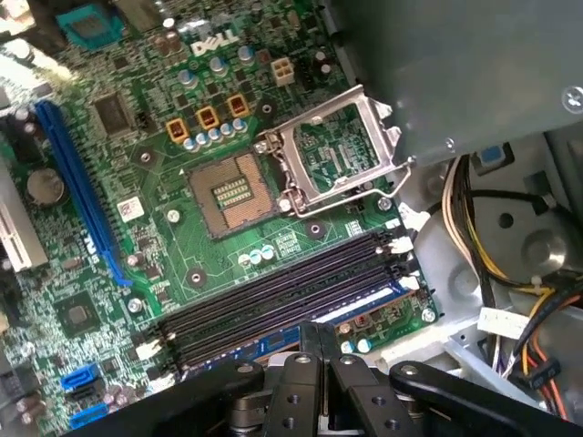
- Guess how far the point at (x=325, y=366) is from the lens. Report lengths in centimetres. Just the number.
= 11.9
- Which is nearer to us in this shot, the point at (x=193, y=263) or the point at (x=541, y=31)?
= point at (x=541, y=31)
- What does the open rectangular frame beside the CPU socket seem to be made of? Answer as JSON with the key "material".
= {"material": "metal"}
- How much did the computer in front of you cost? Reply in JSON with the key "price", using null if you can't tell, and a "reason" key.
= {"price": null, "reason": "The photo doesn't show what the computer cost."}
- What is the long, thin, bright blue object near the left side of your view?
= It is an expansion card slot.
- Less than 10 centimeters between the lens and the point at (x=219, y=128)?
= no
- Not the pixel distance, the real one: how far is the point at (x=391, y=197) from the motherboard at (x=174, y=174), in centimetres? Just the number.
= 12.3
